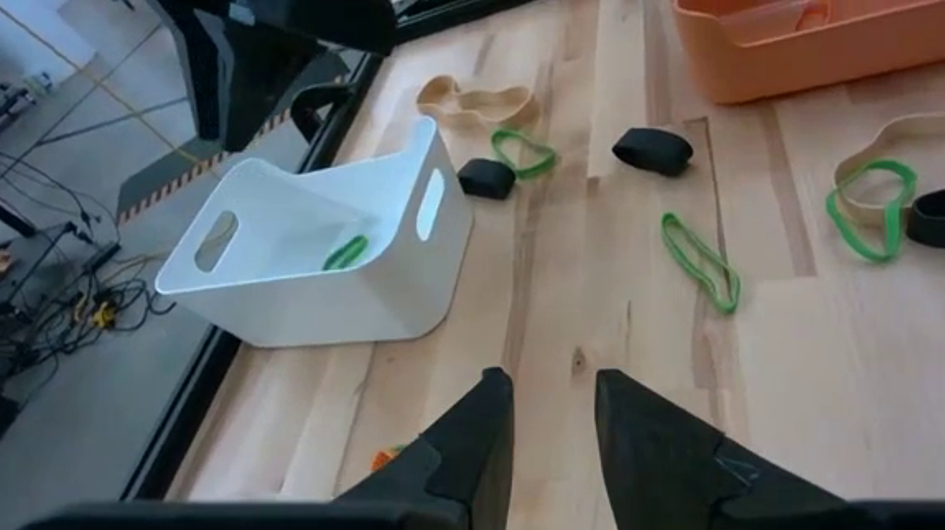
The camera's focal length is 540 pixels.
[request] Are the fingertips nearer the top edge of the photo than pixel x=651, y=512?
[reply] yes
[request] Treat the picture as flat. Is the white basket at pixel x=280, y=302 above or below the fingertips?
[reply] above
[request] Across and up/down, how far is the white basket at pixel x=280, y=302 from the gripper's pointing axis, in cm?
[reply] left by 15.2, down by 6.1
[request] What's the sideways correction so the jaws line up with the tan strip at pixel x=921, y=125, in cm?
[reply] right by 22.7
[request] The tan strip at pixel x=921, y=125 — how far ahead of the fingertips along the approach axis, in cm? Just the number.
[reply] 22.4
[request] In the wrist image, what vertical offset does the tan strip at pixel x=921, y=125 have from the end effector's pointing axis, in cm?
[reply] up by 4.5
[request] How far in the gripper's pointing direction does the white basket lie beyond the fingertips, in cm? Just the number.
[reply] 21.5
